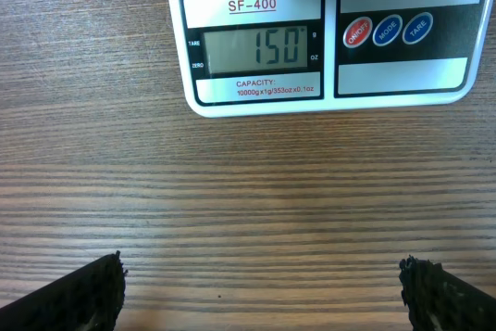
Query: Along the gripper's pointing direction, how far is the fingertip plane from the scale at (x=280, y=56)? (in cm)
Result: 9 centimetres
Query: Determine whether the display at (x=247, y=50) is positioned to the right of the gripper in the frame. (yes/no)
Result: No
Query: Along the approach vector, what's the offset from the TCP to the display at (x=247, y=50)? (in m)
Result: 0.09 metres
